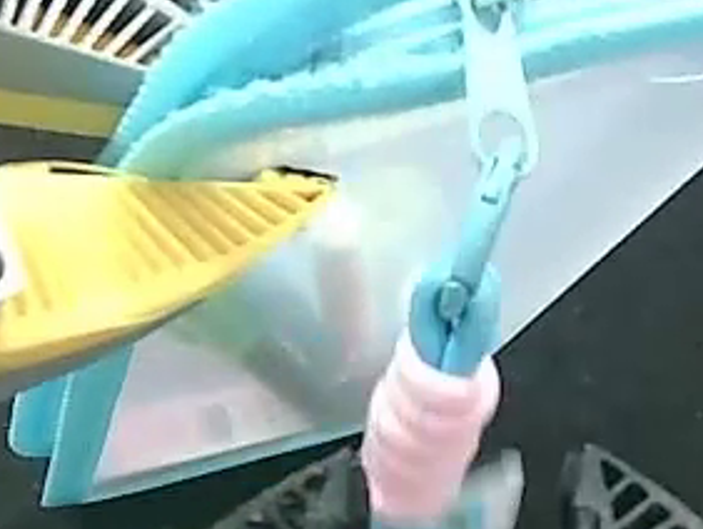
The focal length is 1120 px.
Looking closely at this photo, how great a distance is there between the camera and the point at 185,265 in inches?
6.03

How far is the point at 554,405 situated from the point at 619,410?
22 millimetres

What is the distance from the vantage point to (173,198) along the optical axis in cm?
15.8

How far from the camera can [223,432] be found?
27.3 cm

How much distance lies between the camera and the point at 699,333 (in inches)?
14.69

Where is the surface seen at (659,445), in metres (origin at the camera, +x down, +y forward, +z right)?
(0.057, 0.344, 0.097)

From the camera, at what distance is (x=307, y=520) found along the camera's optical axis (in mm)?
122

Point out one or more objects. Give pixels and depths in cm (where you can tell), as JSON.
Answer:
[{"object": "zipper slider", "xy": [494, 78], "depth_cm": 14.3}, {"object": "pouch", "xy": [656, 128]}, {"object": "pink bead", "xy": [427, 427]}]

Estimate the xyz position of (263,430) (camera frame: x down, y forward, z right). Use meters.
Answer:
(0.041, 0.279, -0.021)

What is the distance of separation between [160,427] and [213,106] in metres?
0.123

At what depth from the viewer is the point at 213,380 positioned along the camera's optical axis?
9.68 inches

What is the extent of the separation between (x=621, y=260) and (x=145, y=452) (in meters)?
0.191

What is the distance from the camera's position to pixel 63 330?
13.5 centimetres

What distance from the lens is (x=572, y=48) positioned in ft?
0.497

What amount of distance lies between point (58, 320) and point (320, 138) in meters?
0.048
